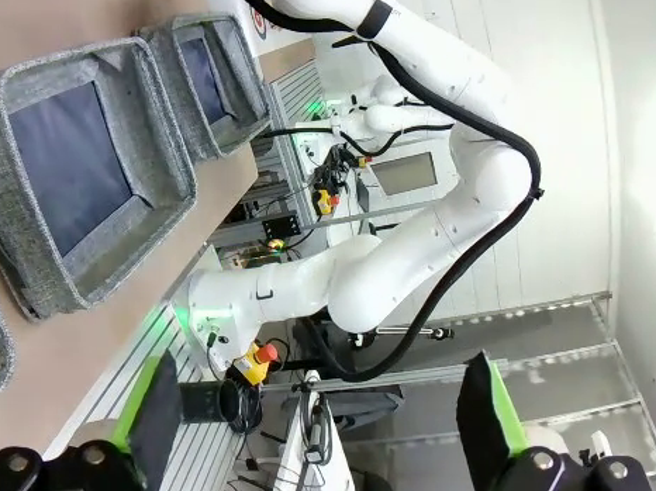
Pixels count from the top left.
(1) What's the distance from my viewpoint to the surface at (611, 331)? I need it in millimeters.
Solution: 3312
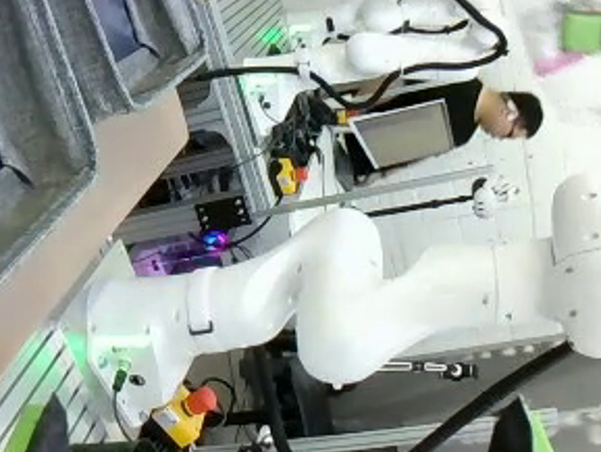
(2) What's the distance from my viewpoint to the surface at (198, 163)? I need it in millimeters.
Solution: 2149
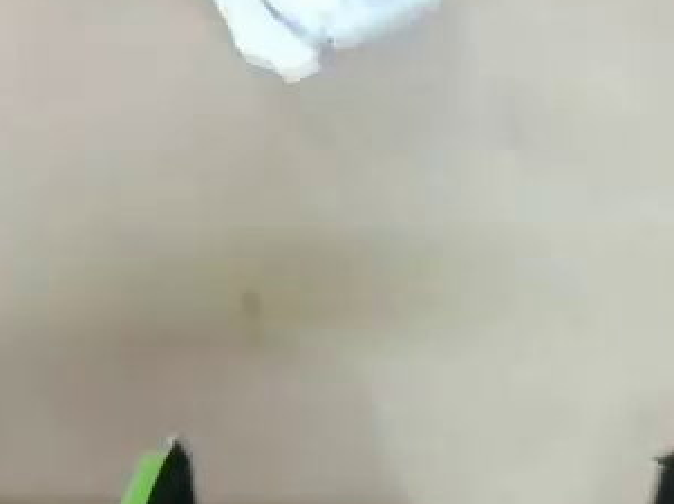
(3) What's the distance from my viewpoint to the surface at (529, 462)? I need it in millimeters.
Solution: 281
